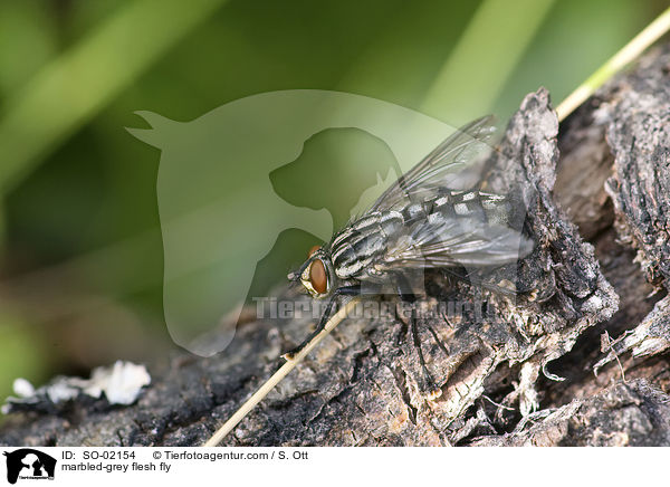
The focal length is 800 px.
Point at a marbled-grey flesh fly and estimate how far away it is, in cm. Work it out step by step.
Position in the image: (417, 234)
Opposite edges: (287, 354), (504, 196)
Span in pixels = sqrt((504 - 287)^2 + (354 - 196)^2) = 268 px
Physical span: about 1.5 cm
Depth = focal length * physical span / span in pixels = 800 * 1.5 / 268 = 4.5 cm
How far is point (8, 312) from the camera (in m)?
0.05
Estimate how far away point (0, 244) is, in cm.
5.4
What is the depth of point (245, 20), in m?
0.05
